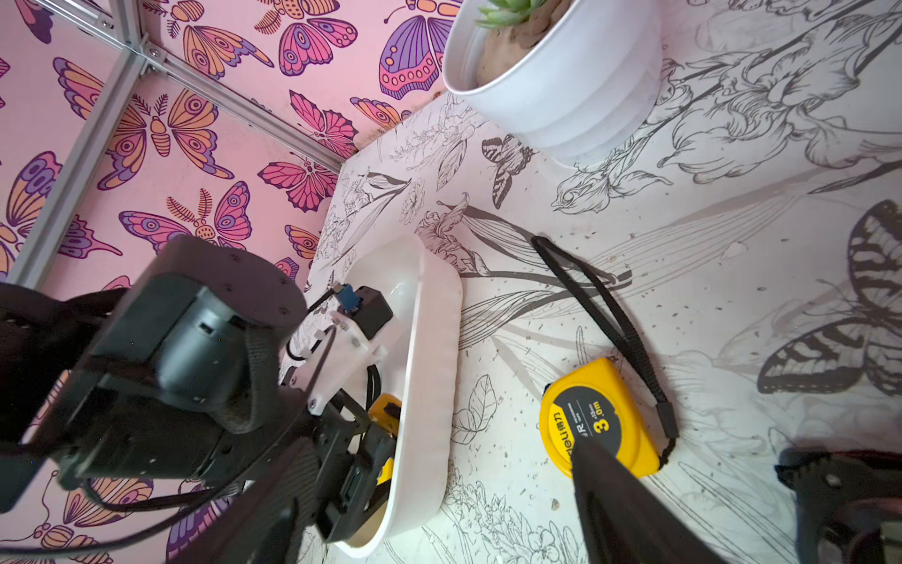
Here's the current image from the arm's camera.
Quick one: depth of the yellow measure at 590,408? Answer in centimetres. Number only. 17.8
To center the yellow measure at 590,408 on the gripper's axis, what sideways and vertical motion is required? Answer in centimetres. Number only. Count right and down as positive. (8.2, 5.3)
